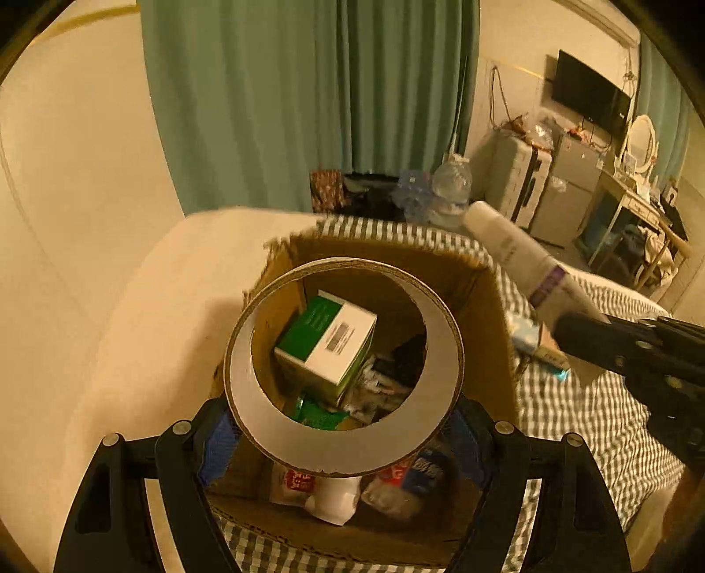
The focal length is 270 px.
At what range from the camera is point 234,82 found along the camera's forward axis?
533 millimetres

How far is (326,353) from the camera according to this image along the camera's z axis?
0.796ft

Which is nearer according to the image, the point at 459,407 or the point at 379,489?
the point at 459,407

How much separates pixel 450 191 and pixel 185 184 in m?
1.274

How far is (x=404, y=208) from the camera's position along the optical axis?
148.6cm

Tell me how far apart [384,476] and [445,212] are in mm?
1462

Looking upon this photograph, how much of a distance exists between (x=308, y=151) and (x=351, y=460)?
1.543 metres

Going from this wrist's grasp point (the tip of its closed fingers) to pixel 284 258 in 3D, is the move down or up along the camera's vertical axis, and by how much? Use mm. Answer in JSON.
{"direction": "up", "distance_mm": 75}

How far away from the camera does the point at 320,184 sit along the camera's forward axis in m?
1.445

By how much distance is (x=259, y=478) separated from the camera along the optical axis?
8.69 inches

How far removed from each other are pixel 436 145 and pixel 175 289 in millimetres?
1873

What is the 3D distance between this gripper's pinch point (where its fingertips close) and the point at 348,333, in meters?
0.125

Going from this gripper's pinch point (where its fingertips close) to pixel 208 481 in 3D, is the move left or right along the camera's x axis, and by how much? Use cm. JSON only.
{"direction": "left", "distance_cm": 3.8}

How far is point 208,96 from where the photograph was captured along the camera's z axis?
486 mm

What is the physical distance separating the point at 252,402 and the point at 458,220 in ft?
5.207

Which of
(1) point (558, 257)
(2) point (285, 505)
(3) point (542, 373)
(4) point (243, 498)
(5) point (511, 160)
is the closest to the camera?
(4) point (243, 498)

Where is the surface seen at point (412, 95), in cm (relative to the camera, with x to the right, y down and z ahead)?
(46.9, -136.5, 136.7)

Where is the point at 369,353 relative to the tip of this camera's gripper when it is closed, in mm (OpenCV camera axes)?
(33, 27, 181)

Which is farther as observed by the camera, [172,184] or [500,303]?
[172,184]

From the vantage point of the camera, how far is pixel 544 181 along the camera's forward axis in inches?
45.04

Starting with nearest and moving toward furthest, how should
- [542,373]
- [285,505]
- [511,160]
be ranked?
[285,505], [542,373], [511,160]

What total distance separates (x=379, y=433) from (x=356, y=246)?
0.602 ft

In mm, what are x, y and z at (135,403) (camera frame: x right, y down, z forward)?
(-280, 139, 268)

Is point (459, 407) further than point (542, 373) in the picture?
No

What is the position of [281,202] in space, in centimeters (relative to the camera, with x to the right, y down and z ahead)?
(-24.1, -39.3, 101.5)

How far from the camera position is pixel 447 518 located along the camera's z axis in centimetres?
18.9

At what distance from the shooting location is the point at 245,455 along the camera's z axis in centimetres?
19.8
